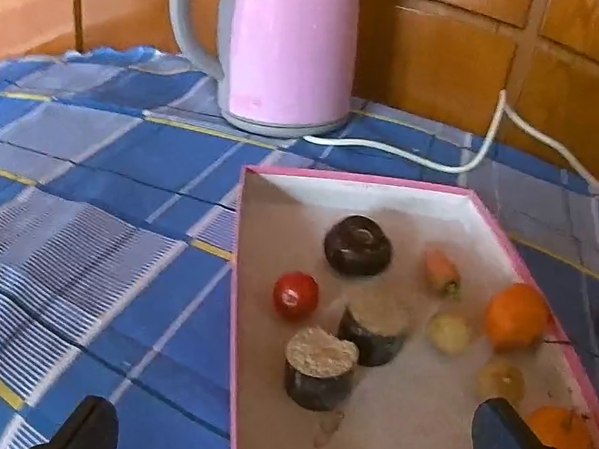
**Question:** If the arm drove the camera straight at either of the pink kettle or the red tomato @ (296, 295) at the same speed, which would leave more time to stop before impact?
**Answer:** The pink kettle

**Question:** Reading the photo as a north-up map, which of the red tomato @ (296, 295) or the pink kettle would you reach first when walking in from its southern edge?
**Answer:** The red tomato

